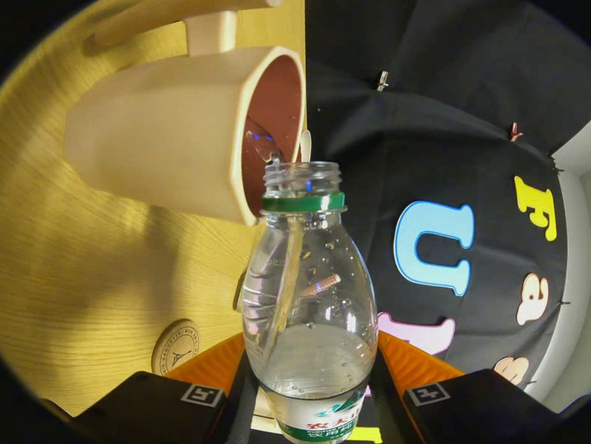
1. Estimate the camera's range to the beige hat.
I can't see the beige hat here.
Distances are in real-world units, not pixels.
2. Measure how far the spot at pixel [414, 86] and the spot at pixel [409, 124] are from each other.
approx. 0.239 meters
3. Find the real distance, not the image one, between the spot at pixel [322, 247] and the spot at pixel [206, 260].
approx. 0.235 meters
